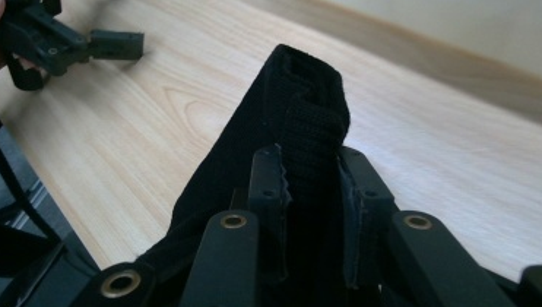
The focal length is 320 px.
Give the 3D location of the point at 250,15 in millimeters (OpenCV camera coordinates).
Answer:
(-16, -107, 244)

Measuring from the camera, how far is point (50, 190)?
0.268 meters

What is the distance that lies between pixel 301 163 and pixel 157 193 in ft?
0.536

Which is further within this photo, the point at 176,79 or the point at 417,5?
the point at 176,79

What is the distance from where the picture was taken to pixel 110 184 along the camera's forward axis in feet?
0.799

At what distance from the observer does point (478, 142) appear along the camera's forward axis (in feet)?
0.510

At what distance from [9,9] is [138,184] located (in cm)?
16.2

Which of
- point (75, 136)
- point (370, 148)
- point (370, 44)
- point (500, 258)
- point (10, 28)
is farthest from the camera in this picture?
point (75, 136)

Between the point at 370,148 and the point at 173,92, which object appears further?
the point at 173,92

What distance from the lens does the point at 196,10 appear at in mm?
271

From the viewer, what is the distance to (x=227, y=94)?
0.749 ft

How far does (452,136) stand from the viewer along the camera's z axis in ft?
0.529

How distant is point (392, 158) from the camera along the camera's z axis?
170 millimetres

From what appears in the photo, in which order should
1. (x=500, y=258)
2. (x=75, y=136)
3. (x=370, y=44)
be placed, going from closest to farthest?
1. (x=500, y=258)
2. (x=370, y=44)
3. (x=75, y=136)

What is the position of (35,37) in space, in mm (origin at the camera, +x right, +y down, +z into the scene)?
(-172, -85, 234)

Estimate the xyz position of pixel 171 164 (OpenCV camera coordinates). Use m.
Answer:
(-0.070, 0.008, 0.228)

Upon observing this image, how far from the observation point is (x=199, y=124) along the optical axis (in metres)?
0.229

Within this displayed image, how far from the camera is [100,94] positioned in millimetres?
284

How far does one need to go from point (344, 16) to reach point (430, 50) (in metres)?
0.062

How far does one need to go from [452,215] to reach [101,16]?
357 millimetres

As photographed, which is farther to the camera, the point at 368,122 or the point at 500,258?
the point at 368,122

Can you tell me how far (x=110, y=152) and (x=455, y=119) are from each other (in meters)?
0.243

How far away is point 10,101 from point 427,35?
0.398m
